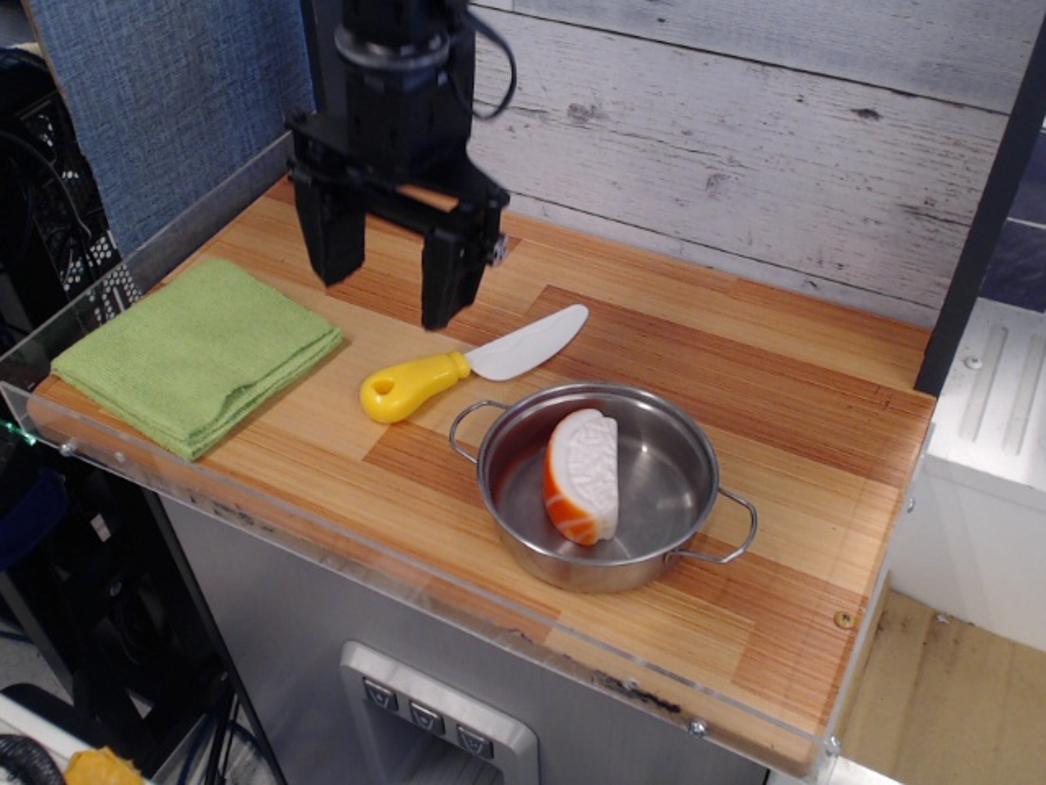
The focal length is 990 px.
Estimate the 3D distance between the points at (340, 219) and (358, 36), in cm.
9.0
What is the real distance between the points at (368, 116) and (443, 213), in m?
0.047
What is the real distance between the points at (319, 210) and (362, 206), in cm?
1.7
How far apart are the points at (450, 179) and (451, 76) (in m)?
0.038
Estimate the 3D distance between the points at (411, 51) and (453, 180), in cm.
5.0
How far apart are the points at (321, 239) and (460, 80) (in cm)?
8.7
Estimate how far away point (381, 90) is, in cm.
35.2
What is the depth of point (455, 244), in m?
0.371
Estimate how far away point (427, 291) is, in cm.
39.2
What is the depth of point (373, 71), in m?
0.340
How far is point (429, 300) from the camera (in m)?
0.394
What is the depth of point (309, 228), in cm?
40.8
